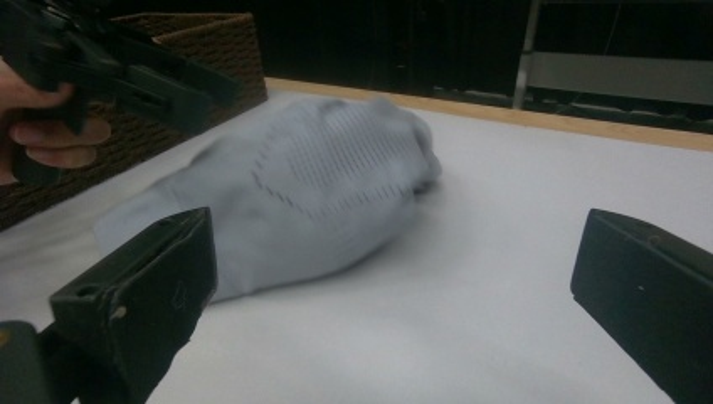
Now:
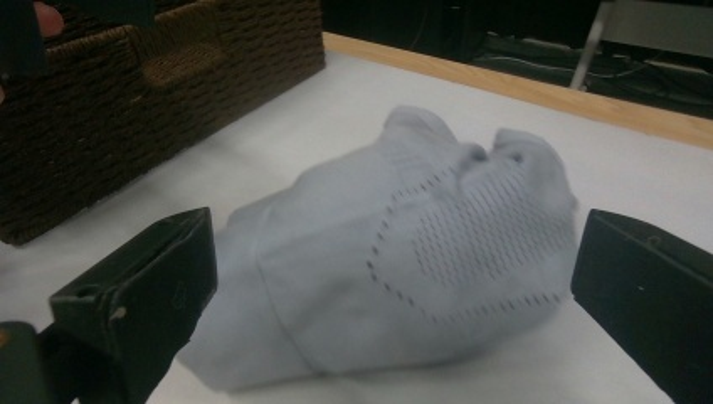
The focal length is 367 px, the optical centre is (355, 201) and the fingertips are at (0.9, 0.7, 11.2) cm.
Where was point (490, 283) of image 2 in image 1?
[348, 181]
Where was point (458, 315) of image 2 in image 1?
[327, 209]
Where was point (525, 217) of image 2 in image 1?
[372, 134]
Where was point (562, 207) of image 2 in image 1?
[403, 131]
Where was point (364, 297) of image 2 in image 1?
[252, 200]
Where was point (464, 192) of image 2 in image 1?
[326, 120]
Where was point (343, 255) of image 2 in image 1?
[235, 169]
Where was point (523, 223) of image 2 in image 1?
[371, 138]
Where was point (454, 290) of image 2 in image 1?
[321, 189]
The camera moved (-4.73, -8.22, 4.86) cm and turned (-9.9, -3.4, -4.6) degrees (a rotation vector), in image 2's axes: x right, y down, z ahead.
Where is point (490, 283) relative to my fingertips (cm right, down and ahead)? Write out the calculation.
Match in image 1: (348, 181)
Lens distortion: small
With the camera's turn undone = (348, 181) rotated by (9.9, 3.4, 4.6) degrees = (374, 117)
Parallax in y = 117 − 283 = -166 px
Pixels from centre = 117 − 201 = -84 px
Depth = (focal length × move down − pixels from centre × move ahead) ÷ parallax = (367 × (-8.22) − (-84) × 4.86) ÷ (-166) = (-3016.74 − (-408.24)) ÷ (-166) = -2608.5 ÷ (-166) = 15.7 cm
Right of the camera = (x − centre x) × depth ÷ focal length = (490 − 355) × 15.7 ÷ 367 = 5.8 cm
Down from the camera = (y − centre y) × depth ÷ focal length = (283 − 201) × 15.7 ÷ 367 = 3.5 cm
From the fingertips = (right, down, depth) − fingertips = (5.8, 3.5, 15.7) − (0.9, 0.7, 11.2) = (4.9, 2.8, 4.5) cm
Is that point where the fingertips would close? no
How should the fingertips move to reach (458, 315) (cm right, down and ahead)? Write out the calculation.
Match in image 1: (327, 209)
Lens distortion: small
With the camera's turn undone = (327, 209) rotated by (9.9, 3.4, 4.6) degrees = (351, 144)
Parallax in y = 144 − 315 = -171 px
Pixels from centre = 144 − 201 = -57 px
Depth = (focal length × move down − pixels from centre × move ahead) ÷ parallax = (367 × (-8.22) − (-57) × 4.86) ÷ (-171) = (-3016.74 − (-277.02)) ÷ (-171) = -2739.72 ÷ (-171) = 16.0 cm
Right of the camera = (x − centre x) × depth ÷ focal length = (458 − 355) × 16.0 ÷ 367 = 4.5 cm
Down from the camera = (y − centre y) × depth ÷ focal length = (315 − 201) × 16.0 ÷ 367 = 5.0 cm
From the fingertips = (right, down, depth) − fingertips = (4.5, 5.0, 16.0) − (0.9, 0.7, 11.2) = (3.6, 4.3, 4.8) cm
Is that point where the fingertips would close? no
